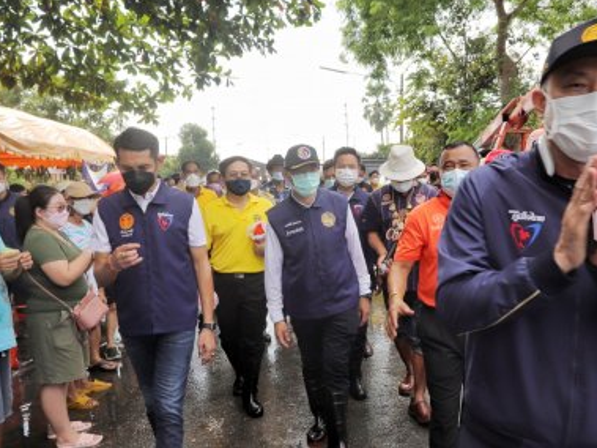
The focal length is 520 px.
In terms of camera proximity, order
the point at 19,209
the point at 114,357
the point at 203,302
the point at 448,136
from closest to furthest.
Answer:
the point at 203,302, the point at 19,209, the point at 114,357, the point at 448,136

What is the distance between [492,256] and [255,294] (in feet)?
10.5

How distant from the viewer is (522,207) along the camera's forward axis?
1.49 m

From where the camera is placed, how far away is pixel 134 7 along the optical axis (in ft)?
17.6

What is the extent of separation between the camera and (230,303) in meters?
4.58

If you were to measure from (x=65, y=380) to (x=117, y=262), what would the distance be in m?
1.58

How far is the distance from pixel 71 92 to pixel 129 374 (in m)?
4.70

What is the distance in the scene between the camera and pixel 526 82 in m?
14.7

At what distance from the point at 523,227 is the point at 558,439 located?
1.98ft

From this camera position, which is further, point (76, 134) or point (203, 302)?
point (76, 134)

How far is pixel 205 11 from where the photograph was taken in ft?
17.2

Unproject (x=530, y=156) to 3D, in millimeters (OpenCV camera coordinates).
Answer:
(737, -212, 1573)

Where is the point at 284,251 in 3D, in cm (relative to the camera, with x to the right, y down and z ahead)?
(-8, 20, 370)

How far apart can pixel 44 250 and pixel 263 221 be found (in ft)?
5.63

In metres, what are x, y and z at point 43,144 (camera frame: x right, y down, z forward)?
(-3.47, -1.10, 7.66)

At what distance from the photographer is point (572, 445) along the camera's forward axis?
1.37 meters

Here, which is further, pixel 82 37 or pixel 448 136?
pixel 448 136

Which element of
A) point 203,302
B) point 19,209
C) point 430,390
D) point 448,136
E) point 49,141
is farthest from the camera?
point 448,136

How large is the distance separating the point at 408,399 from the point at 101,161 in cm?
747

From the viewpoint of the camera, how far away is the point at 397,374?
5.31 m

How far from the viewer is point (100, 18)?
644cm

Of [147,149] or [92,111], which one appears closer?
[147,149]

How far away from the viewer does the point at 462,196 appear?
5.20ft
